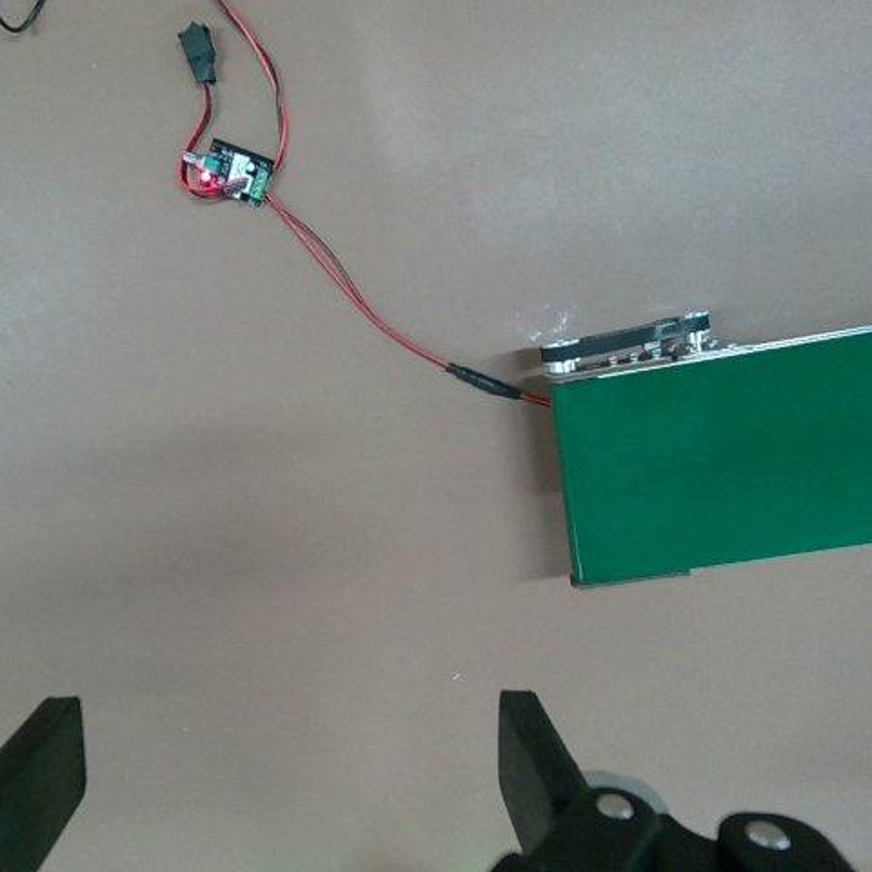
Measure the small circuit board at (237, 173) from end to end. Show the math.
Real size ~ 5.2 cm
Edge pixels: (204, 160), (268, 185)
Apparent size = sqrt((268 - 204)**2 + (185 - 160)**2) = 69 px
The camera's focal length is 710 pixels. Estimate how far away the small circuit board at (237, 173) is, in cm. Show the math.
Distance = focal length * real size / apparent size = 710 * 5.2 / 69 = 53.5 cm
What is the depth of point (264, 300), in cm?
54.8
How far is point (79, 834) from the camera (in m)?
0.670
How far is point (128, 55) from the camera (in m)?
0.515
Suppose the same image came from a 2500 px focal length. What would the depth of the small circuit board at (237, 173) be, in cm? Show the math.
Distance = focal length * real size / apparent size = 2500 * 5.2 / 69 = 188.4 cm
